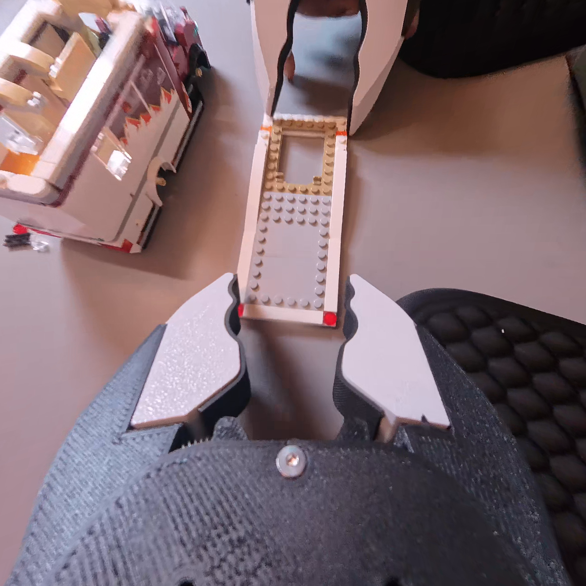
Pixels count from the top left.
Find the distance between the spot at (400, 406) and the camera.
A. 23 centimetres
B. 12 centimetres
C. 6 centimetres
C
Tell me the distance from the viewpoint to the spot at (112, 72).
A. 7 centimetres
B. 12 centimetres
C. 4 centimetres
B
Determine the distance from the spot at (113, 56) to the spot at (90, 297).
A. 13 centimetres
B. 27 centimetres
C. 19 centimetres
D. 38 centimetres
A
